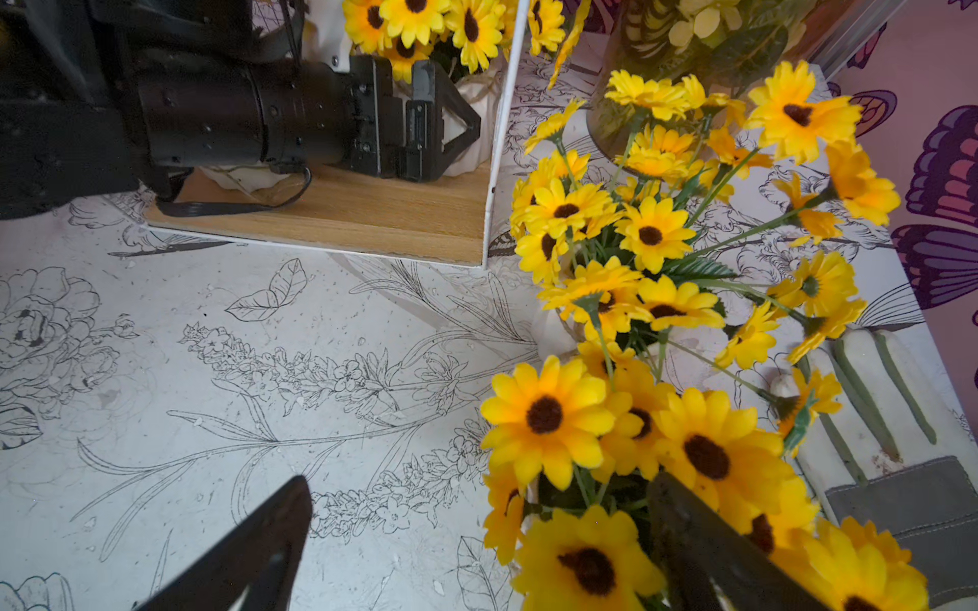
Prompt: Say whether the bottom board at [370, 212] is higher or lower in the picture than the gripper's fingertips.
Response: Higher

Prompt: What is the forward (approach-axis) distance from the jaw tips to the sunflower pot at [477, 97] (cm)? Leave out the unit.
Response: 24.7

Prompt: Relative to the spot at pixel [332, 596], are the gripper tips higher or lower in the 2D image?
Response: Higher

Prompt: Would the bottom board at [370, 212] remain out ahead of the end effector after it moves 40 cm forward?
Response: No

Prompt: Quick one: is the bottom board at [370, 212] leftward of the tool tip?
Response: Yes

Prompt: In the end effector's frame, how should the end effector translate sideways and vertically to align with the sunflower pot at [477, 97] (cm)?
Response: left by 0.6, then up by 10.0

